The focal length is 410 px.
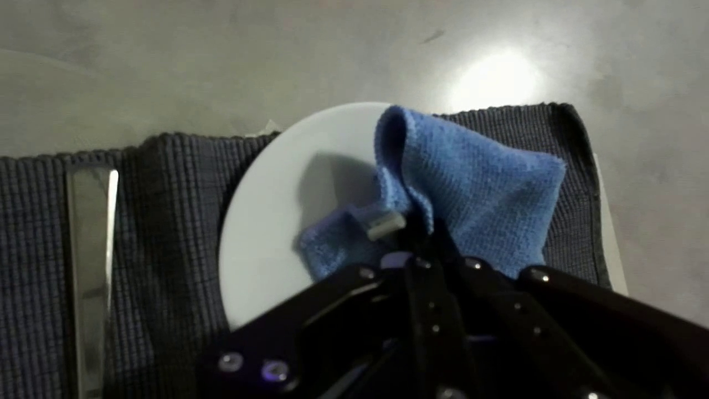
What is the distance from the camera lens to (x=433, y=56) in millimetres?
214

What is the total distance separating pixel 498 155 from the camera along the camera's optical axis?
15.7 centimetres

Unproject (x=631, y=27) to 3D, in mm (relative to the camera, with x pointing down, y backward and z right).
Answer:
(-112, -262, 178)

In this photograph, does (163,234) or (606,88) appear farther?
(606,88)

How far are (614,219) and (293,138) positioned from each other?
7.68 inches

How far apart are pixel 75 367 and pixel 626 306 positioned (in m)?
0.182

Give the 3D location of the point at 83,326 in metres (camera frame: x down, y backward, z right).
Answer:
(0.046, -0.150, -0.100)

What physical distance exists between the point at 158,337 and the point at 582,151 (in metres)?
0.235

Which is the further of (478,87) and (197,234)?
(478,87)

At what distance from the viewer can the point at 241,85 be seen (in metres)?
0.182

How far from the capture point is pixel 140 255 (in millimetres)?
158

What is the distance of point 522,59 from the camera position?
0.761ft

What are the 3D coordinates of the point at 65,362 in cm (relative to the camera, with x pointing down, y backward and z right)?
(5.9, -14.9, -10.6)

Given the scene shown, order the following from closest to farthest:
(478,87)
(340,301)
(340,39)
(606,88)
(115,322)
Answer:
(340,301), (115,322), (340,39), (478,87), (606,88)

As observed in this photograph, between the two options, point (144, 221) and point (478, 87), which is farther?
point (478, 87)

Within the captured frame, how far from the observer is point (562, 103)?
0.231 meters

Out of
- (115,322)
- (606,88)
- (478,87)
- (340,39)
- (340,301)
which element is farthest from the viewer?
(606,88)

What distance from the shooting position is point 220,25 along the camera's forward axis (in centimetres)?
18.2

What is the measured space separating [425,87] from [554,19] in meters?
0.102

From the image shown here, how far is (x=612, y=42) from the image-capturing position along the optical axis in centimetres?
25.5

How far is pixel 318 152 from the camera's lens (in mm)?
177

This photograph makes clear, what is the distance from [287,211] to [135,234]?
0.195 feet

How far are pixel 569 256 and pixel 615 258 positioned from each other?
0.115ft
